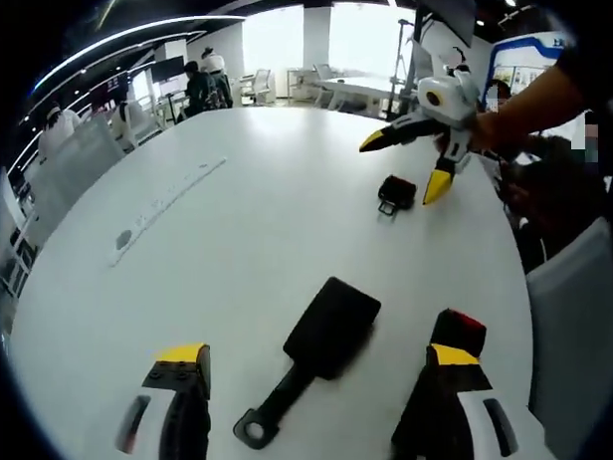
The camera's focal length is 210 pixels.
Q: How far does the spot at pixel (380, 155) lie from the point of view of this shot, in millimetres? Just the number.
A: 403
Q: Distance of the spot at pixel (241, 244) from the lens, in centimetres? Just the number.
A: 24
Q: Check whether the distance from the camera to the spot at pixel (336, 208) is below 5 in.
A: Nope.
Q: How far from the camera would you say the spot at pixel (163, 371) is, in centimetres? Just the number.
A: 6
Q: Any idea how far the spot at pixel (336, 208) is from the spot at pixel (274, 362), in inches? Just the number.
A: 8
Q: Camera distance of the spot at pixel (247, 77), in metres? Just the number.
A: 3.27
